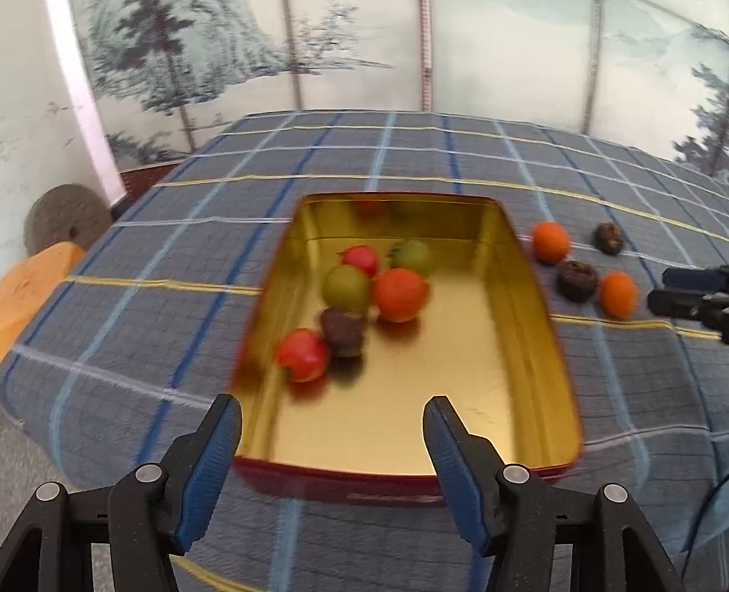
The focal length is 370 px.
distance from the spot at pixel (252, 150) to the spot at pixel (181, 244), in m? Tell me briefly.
Straight line: 0.267 m.
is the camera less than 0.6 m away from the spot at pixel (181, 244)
Yep
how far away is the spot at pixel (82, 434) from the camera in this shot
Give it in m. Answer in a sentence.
It's roughly 0.190 m from the lens.
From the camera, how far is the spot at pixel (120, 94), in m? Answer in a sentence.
The camera is 1.134 m from the spot at pixel (120, 94).
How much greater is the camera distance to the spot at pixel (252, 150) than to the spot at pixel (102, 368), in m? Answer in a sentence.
The spot at pixel (252, 150) is 0.314 m farther back.
